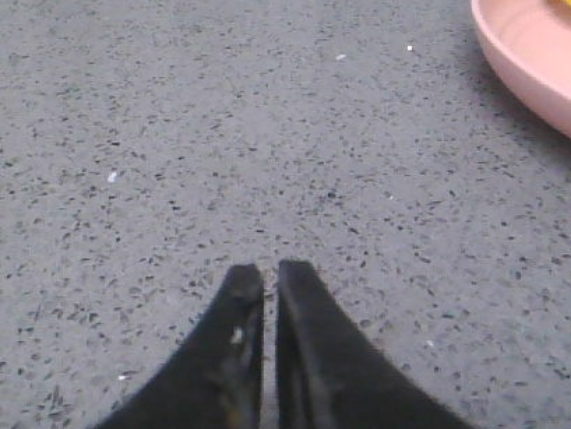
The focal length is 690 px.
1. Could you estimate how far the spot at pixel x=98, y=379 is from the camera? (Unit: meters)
The spot at pixel x=98, y=379 appears at a camera distance of 0.16 meters.
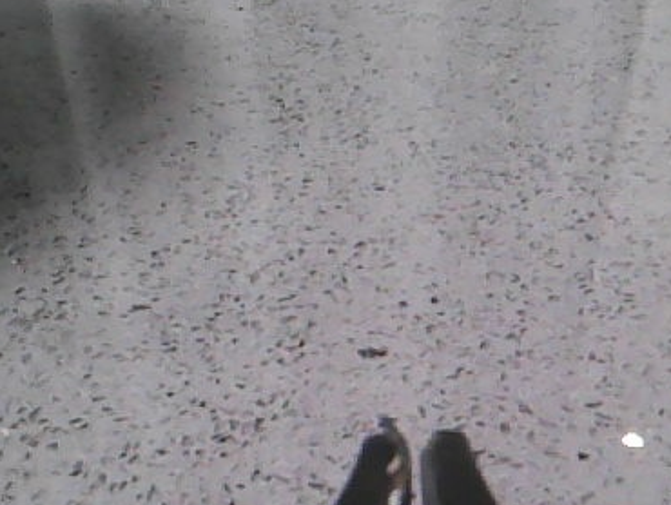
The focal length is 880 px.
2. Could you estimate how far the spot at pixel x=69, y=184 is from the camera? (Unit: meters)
The spot at pixel x=69, y=184 appears at a camera distance of 0.25 meters.
